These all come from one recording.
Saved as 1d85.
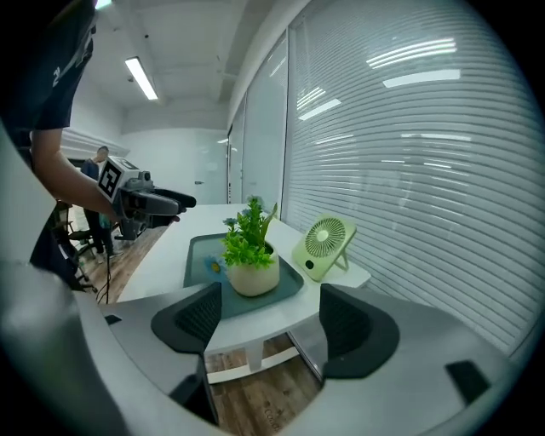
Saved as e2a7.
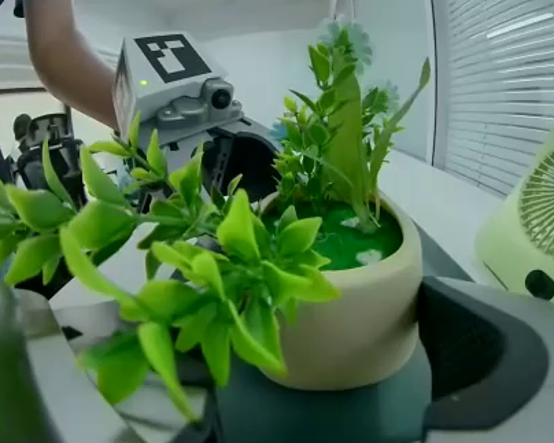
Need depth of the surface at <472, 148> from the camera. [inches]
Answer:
11.4 in
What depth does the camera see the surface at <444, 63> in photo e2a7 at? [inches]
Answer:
11.0 in
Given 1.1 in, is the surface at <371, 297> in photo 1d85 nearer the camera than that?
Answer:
No
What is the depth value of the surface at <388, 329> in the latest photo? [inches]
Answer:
3.6 in
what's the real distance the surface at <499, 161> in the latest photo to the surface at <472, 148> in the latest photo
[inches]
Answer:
3.3 in
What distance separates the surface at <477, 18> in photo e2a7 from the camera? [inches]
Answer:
5.5 in
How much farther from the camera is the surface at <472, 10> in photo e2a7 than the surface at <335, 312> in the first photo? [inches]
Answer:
3.1 in
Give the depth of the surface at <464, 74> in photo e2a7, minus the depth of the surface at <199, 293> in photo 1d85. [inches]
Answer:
7.0 in
